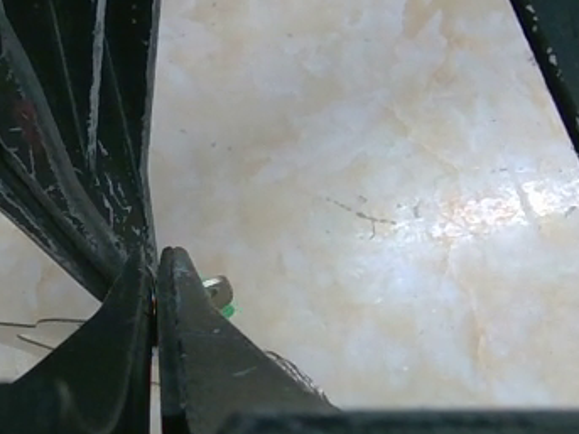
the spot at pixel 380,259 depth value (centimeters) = 33.6
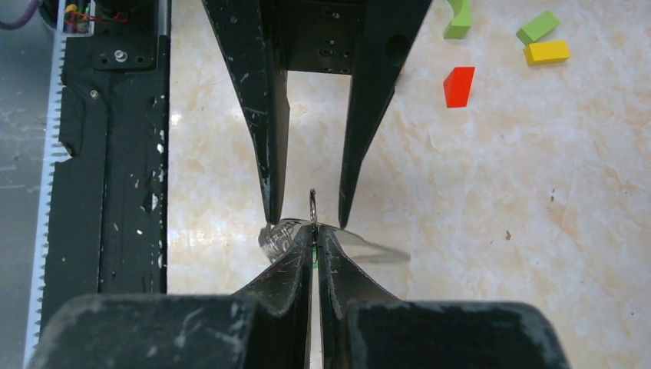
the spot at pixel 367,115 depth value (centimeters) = 12.1
